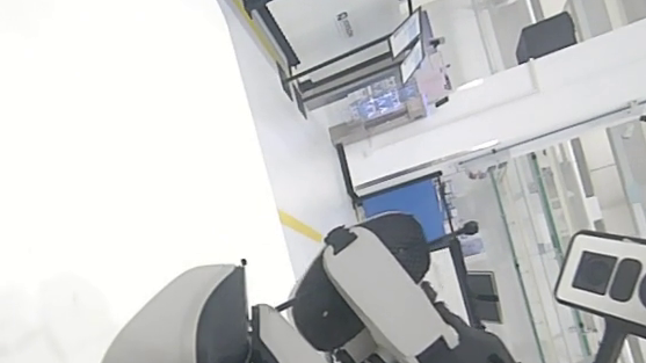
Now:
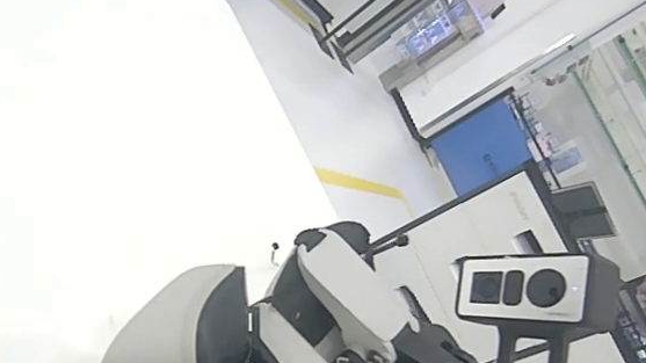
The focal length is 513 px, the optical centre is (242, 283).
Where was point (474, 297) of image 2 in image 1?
moved
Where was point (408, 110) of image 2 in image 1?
[348, 167]
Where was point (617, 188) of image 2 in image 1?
[507, 282]
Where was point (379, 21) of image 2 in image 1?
[340, 79]
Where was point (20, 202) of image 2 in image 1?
[5, 150]
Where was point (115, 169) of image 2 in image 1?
[100, 145]
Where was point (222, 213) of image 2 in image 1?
[189, 217]
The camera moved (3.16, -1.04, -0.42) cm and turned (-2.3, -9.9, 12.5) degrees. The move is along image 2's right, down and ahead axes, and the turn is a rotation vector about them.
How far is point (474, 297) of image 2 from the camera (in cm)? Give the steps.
Same point in image 1: it moved, so can't triangulate
Depth ≈ 26.3 cm
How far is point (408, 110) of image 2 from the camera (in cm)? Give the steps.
Same point in image 1: (348, 167)
Lens distortion: small
Corrected for the turn = (348, 167) rotated by (2.3, 9.9, -12.5) degrees = (413, 108)
Disparity in x = 413 - 408 = 5 px, too small to triangulate
Depth ≈ 332.8 cm
